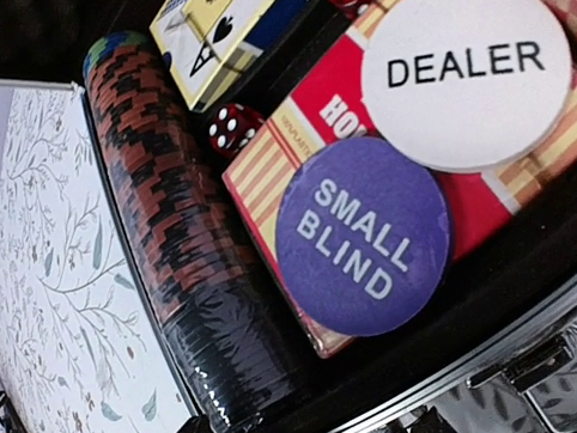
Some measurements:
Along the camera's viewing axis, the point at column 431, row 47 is 3 inches out.
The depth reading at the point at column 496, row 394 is 4 inches.
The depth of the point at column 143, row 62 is 6 inches.
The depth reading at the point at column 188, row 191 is 5 inches.
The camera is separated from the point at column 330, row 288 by 4 inches.
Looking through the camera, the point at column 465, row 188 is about 3 inches away.
